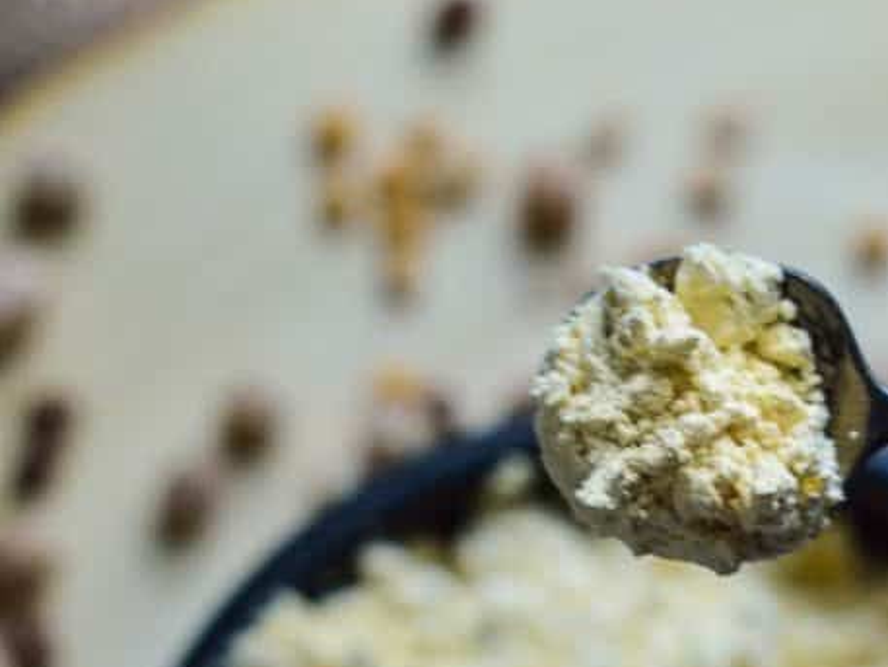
Would you say the scoop of flour is wider than 1 centimeter? Write 1 for yes and 0 for no.
Answer:
1
What distance separates the scoop of flour from the camera in cm? Round it.
Answer:
33 centimeters
